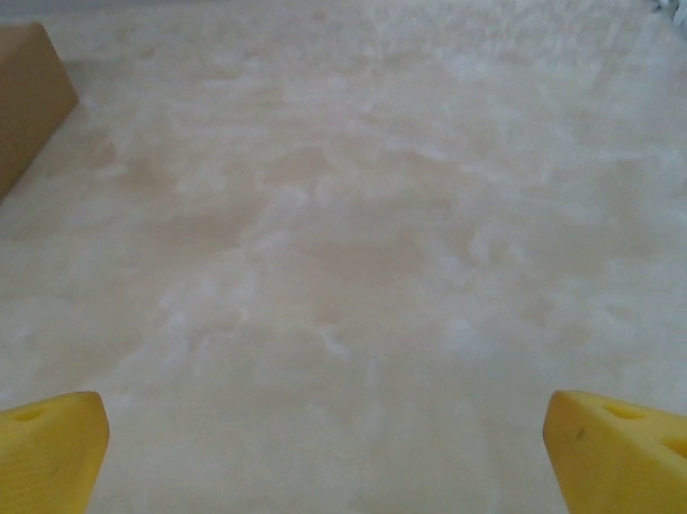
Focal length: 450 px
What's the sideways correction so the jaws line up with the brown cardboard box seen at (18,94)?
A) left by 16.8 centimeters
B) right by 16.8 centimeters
A
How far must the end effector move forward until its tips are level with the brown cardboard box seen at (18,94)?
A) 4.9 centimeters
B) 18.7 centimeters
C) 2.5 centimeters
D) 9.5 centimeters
B
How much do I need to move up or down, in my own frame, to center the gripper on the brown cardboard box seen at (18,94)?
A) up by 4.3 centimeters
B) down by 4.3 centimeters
A
